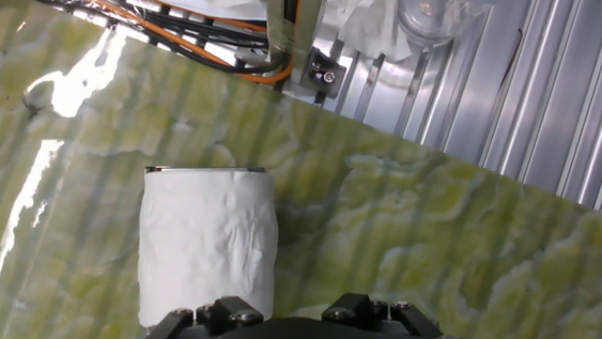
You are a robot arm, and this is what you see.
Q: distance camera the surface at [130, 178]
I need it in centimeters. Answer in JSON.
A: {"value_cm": 43.3}
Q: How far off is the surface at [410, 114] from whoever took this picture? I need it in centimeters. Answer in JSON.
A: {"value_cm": 45.0}
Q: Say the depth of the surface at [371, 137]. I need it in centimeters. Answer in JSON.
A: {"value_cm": 44.6}
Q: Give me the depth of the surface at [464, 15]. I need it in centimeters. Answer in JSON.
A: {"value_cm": 45.2}
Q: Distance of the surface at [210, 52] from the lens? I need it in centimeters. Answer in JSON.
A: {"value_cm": 43.9}
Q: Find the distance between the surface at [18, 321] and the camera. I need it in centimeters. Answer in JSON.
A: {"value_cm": 42.4}
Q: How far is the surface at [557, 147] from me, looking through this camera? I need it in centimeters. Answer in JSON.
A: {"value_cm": 45.6}
